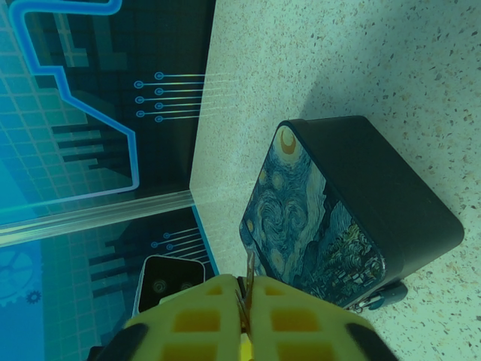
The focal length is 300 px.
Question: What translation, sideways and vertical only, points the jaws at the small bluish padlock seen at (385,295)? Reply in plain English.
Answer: The planar move that aligns the end effector with the small bluish padlock seen at (385,295) is 10.9 cm to the right and 10.5 cm down.

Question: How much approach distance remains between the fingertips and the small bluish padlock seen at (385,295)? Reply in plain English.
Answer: Projected onto the approach axis, the distance from the fingertips to the small bluish padlock seen at (385,295) comes to 9.6 cm.

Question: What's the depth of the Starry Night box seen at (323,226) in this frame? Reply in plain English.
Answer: From the viewpoint of this photo, the Starry Night box seen at (323,226) is 19.6 cm away.

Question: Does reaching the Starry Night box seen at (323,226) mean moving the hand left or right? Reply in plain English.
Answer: In this image, the Starry Night box seen at (323,226) sits on the gripper's right.

